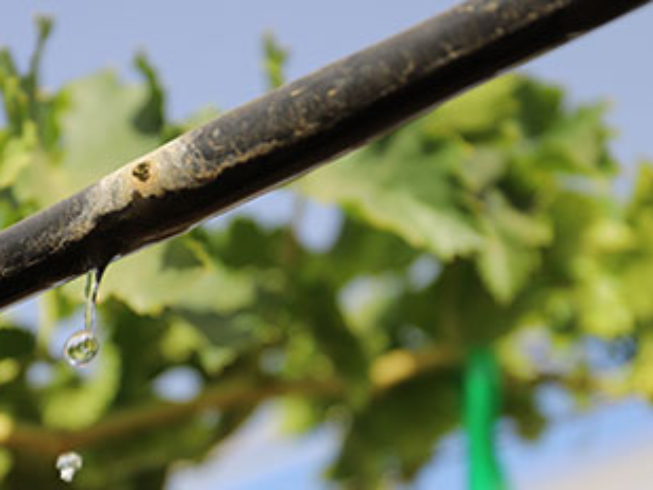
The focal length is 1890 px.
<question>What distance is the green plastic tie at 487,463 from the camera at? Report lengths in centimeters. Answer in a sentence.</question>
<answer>Looking through the camera, the green plastic tie at 487,463 is about 67.0 cm away.</answer>
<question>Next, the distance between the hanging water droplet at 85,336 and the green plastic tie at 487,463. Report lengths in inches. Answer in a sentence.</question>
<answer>Measured point to point, the hanging water droplet at 85,336 and the green plastic tie at 487,463 are 11.0 in apart.</answer>
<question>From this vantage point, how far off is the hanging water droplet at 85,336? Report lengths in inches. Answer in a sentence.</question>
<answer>From where the picture was taken, the hanging water droplet at 85,336 is about 16.7 in away.</answer>
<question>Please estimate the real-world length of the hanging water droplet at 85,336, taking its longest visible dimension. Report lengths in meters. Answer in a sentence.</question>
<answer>Measured along its longest side, the hanging water droplet at 85,336 is about 0.022 m.</answer>
